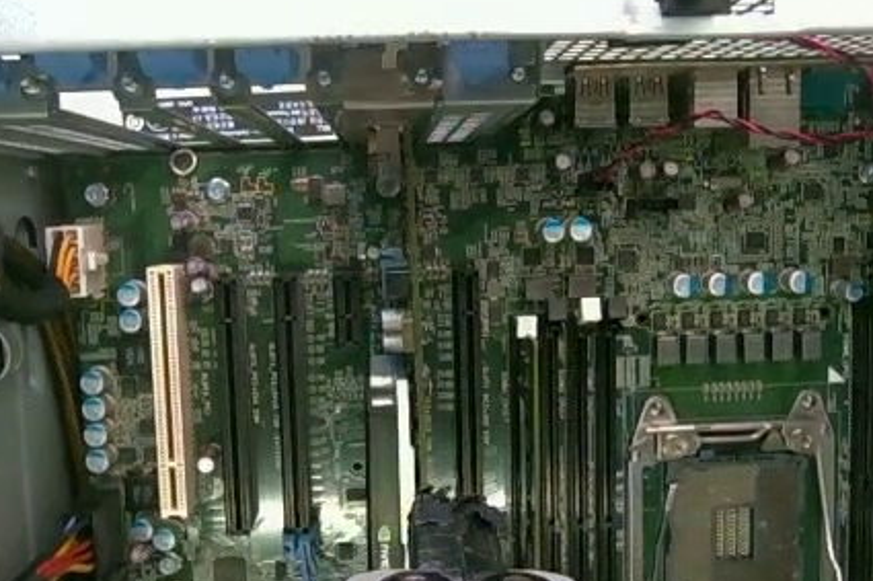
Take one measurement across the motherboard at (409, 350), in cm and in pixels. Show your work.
Real size ≈ 27.4 cm
Opposite edges: (82, 348), (852, 353)
Size in pixels = √((852 - 82)² + (353 - 348)²) = 770 px
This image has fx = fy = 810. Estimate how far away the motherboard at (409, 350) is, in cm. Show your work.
Distance from the camera = focal length · real size / size in pixels = 810 · 27.4 / 770 = 28.8 cm
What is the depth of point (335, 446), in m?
0.29
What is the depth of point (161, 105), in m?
0.17
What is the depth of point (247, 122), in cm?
21.0
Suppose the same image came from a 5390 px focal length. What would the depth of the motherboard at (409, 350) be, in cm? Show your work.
Distance from the camera = focal length · real size / size in pixels = 5390 · 27.4 / 770 = 191.8 cm
